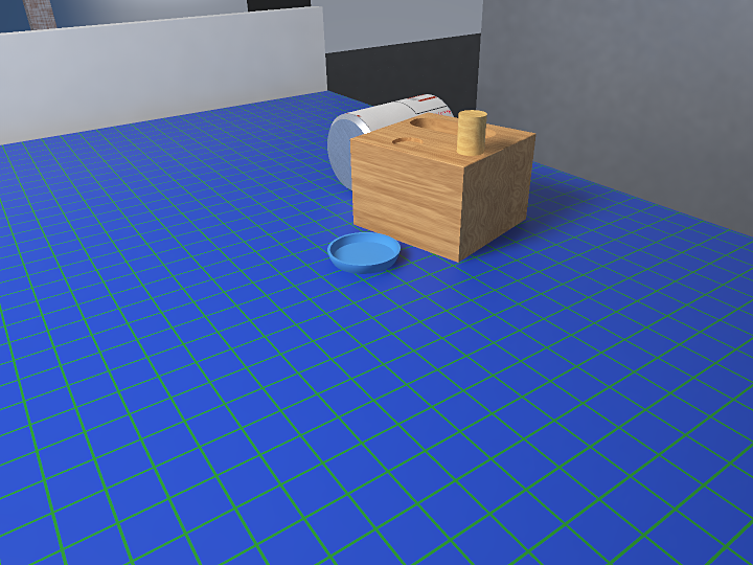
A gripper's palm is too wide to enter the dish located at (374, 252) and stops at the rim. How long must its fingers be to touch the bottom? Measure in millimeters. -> 6
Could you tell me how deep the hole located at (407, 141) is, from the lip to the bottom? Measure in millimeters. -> 3
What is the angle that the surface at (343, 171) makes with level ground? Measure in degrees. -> 90
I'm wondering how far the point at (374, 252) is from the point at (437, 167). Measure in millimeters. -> 80
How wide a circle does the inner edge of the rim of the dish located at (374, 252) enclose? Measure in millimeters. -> 51
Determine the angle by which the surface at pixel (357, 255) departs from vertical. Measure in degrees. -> 90
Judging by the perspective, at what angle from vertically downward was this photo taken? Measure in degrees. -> 60
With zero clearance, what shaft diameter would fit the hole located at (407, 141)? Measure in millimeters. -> 24
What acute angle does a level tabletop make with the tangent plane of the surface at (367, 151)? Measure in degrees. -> 90
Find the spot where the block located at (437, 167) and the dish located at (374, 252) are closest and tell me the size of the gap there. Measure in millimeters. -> 12
